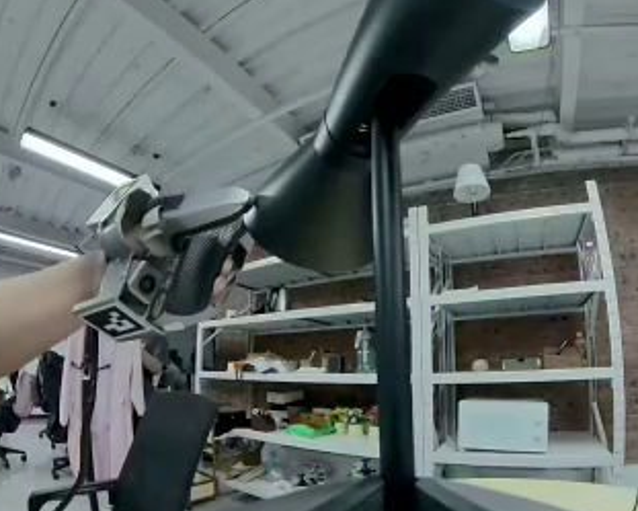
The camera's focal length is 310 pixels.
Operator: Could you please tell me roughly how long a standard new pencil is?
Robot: A standard new pencil is about 19 centimetres, or 7.5 inches, long.
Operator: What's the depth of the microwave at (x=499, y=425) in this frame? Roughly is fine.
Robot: about 4 feet
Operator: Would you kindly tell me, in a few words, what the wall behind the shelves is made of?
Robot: Brown brick
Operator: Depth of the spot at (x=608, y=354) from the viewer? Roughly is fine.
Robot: about 4 feet
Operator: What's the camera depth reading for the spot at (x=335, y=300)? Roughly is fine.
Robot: about 8 feet
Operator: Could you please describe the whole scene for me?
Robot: This is an indoor workspace with a pale ceiling, bright strip lights and white shelves holding assorted items. A large black object with a cone-shaped part and an upright pole fills the middle of the view, and an arm with a gripper-like device reaches in from the left. Behind it are a dark chair and some hanging pink clothing.
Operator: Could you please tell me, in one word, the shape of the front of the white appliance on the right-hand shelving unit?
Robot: Rectangular
